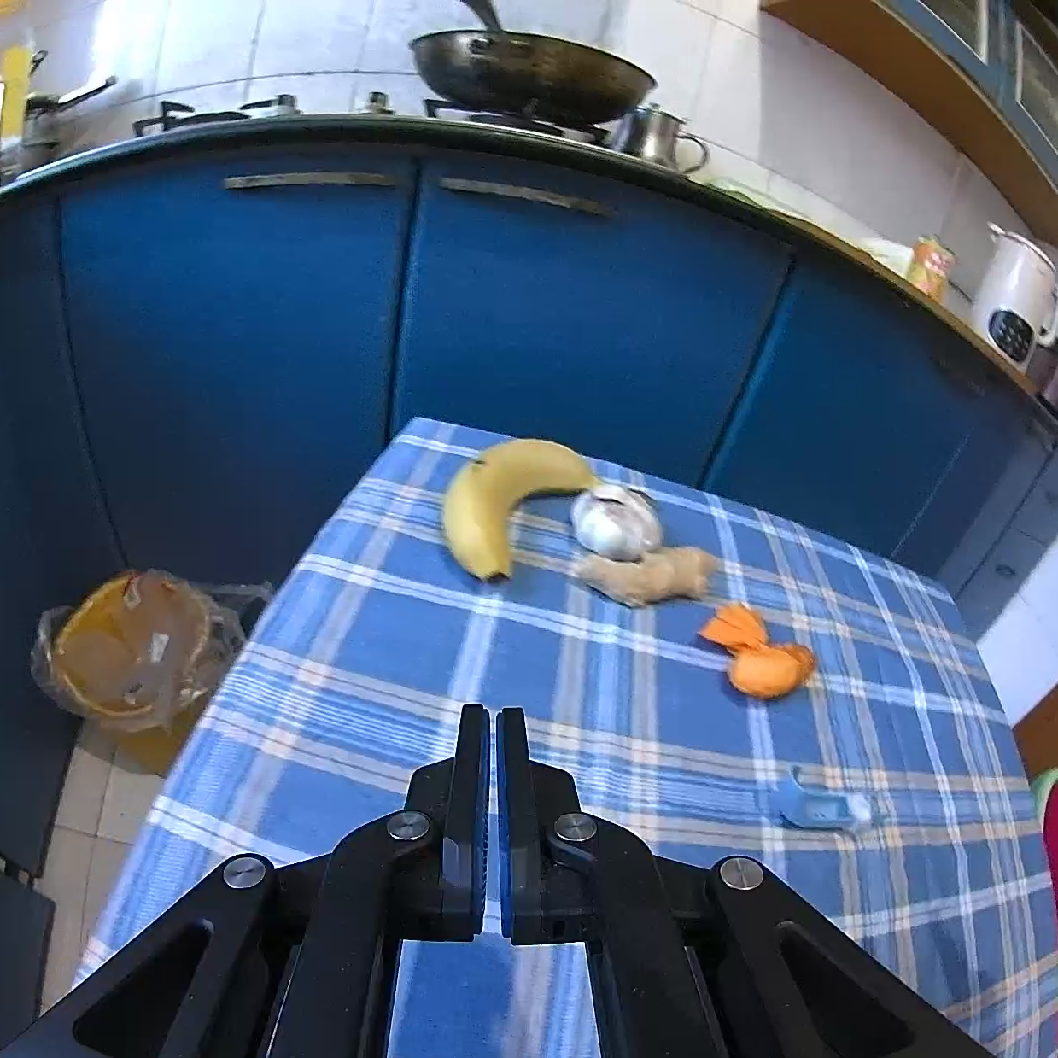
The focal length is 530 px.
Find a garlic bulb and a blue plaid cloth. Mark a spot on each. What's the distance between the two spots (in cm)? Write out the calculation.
Garlic bulb: at (616, 522), depth ≈ 30.4 cm
Blue plaid cloth: at (354, 676), depth ≈ 22.8 cm
Gap across the image ≈ 15.5 cm
Depth gap = 30.4 − 22.8 = 7.6 cm
Straight-line distance = √(gap across the image² + depth gap²) = √(15.5² + 7.6²) = 17.3 cm
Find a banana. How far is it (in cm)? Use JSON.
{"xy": [506, 471], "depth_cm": 31.9}
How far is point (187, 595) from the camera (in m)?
0.596
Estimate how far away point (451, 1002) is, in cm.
13.6
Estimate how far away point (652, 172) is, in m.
0.355
